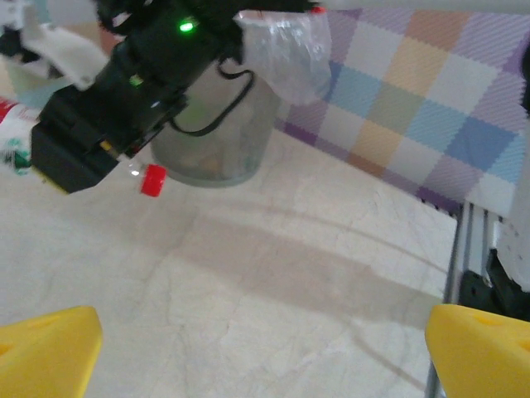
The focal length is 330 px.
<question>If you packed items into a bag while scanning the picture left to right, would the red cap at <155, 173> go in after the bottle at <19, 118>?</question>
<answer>Yes.</answer>
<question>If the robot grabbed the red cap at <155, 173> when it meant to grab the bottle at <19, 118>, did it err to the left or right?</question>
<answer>Right.</answer>
